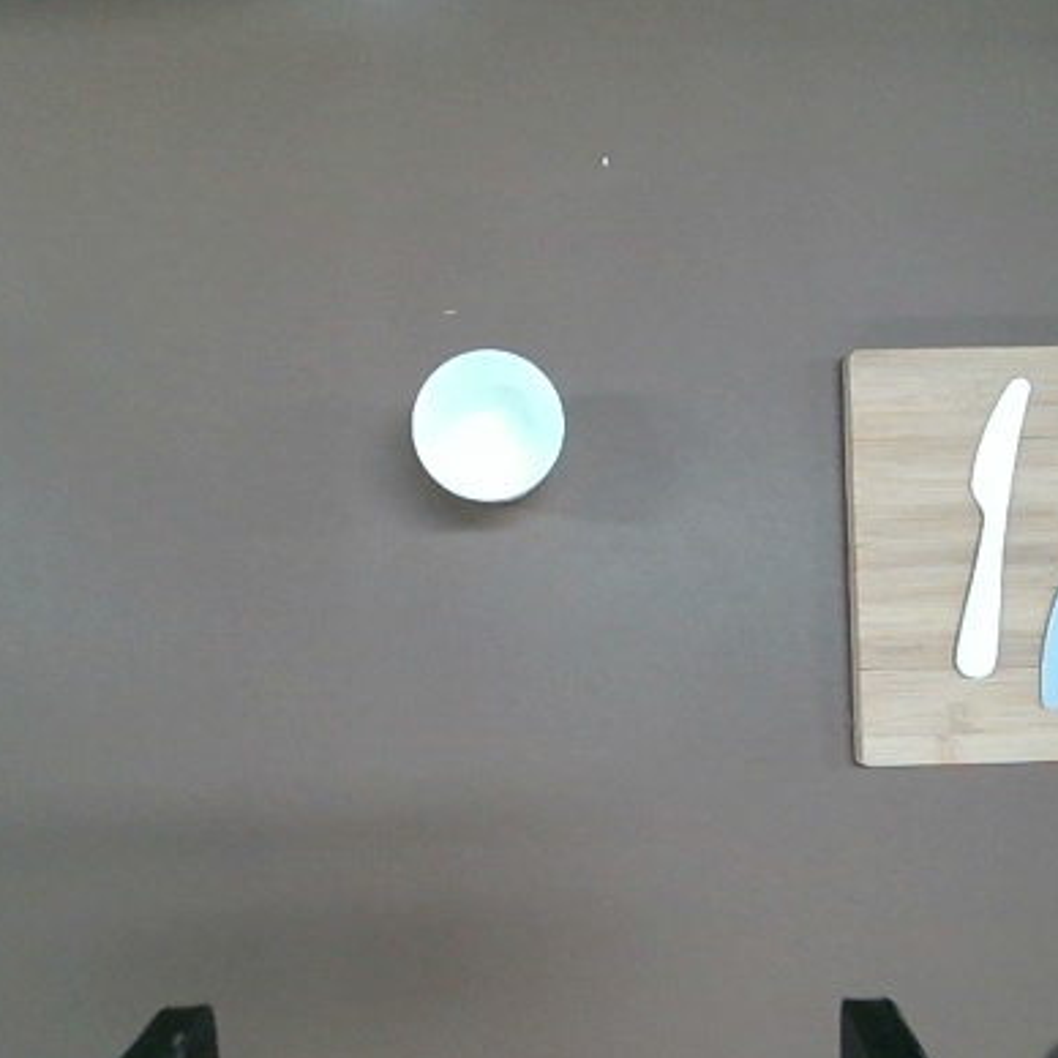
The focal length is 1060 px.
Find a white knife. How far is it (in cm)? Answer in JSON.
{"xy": [993, 459], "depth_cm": 60.1}
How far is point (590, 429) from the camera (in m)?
0.61
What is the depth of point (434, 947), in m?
0.60
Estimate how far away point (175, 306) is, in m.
0.61
